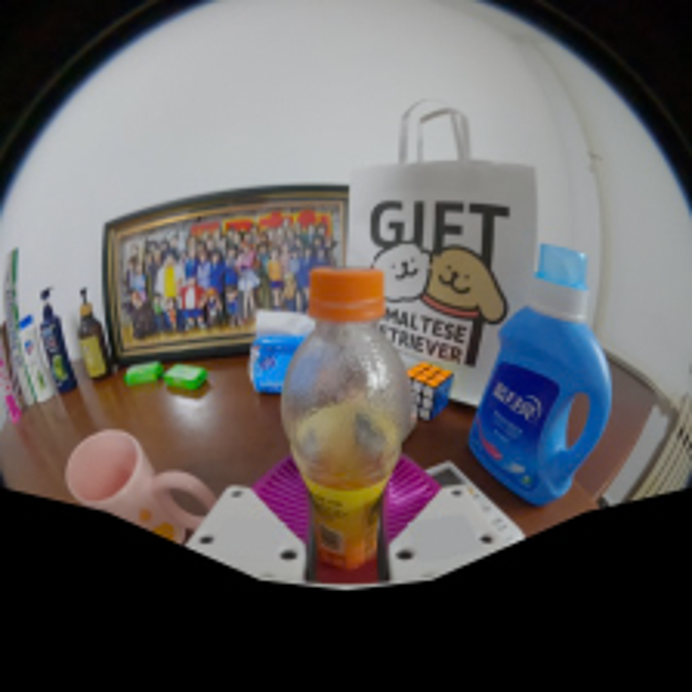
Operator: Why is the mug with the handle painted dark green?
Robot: It isn't; the mug is pink.
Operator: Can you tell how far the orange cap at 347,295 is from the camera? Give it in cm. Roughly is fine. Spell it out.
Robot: nine centimetres
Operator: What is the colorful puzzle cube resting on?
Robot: The brown table.
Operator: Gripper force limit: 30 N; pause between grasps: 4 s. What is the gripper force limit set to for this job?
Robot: 30 N
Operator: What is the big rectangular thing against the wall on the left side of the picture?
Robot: It is a framed group photo of many people.
